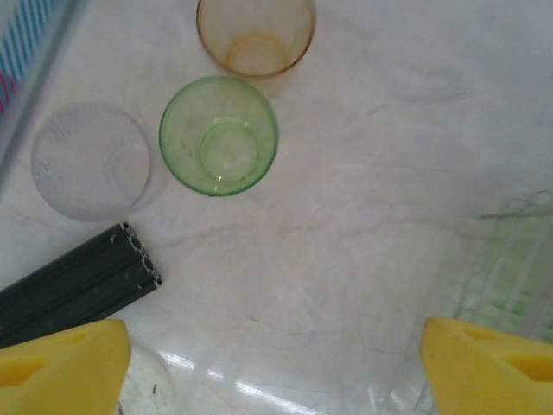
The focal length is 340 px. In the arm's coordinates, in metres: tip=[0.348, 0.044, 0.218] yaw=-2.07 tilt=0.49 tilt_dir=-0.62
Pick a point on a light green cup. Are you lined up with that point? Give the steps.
Light green cup: pixel (218, 137)
Spot straight below the gripper: (257, 258)
Error right in the image ≈ -0.033 m
Error up in the image ≈ 0.102 m
Image right, in the arm's axes = (cos(yaw), sin(yaw)) = (cos(-2.07), sin(-2.07)) = (-0.479, -0.878)
Image up, in the arm's axes = (-sin(yaw), cos(yaw)) = (0.878, -0.479)
Move = error right * image right + error up * image up = -0.033 * (-0.479, -0.878) + 0.102 * (0.878, -0.479) = (0.105, -0.020) m
Target = tip + move = (0.348, 0.044) + (0.105, -0.020) = (0.453, 0.024) m
Length of the move = sqrt(0.105^2 + (-0.020)^2) = 0.107 m
Lined up (within 0.02 m)? 0.107 >= 0.02, so no
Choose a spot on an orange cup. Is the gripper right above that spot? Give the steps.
Orange cup: pixel (255, 34)
Spot straight below the gripper: (257, 258)
Error right in the image ≈ -0.001 m
Error up in the image ≈ 0.188 m
Image right, in the arm's axes = (cos(yaw), sin(yaw)) = (cos(-2.07), sin(-2.07)) = (-0.479, -0.878)
Image up, in the arm's axes = (-sin(yaw), cos(yaw)) = (0.878, -0.479)
Move = error right * image right + error up * image up = -0.001 * (-0.479, -0.878) + 0.188 * (0.878, -0.479) = (0.166, -0.089) m
Target = tip + move = (0.348, 0.044) + (0.166, -0.089) = (0.514, -0.045) m
Length of the move = sqrt(0.166^2 + (-0.089)^2) = 0.188 m
Lined up (within 0.02 m)? 0.188 >= 0.02, so no
